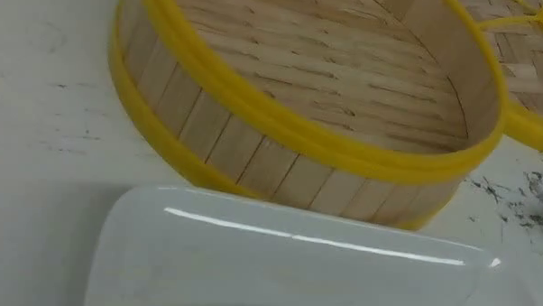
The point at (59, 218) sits 0.365 m from the camera.
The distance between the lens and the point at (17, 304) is 0.328 m.
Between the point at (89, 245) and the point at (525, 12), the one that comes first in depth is the point at (89, 245).
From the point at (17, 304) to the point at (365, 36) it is 0.288 m.
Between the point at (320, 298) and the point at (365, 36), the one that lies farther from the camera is the point at (365, 36).
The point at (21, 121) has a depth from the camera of 0.396 m.
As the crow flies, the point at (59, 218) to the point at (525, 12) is 0.434 m.
